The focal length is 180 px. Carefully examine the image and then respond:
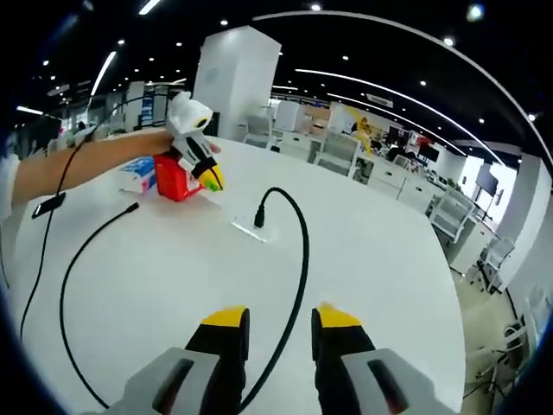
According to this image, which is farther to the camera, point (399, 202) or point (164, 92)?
point (164, 92)

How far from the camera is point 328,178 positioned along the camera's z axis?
0.693 m

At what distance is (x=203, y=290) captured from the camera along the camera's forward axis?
7.95 inches

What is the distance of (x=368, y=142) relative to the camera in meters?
1.934

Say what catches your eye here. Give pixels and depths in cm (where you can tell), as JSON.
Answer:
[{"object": "cable", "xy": [303, 260]}, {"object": "white-and-blue carton", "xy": [137, 174], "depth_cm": 32.4}, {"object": "panel", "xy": [251, 228], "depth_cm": 32.9}]

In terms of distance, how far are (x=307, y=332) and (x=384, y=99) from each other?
5741mm

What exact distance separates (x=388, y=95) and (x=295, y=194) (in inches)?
212.63

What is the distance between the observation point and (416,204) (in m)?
1.642

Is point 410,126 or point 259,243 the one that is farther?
point 410,126

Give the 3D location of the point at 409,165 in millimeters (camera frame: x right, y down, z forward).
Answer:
(2470, -984, 2669)

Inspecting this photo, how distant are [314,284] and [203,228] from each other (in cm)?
20.6

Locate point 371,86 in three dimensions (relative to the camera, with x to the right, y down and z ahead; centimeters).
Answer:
(249.7, -351.9, 343.6)

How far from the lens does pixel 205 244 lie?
0.270m

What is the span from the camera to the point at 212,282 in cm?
21.7

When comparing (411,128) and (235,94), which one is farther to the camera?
(411,128)

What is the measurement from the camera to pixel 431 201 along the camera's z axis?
60.56 inches

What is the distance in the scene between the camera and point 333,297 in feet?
0.758

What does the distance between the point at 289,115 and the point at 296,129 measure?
0.208 metres
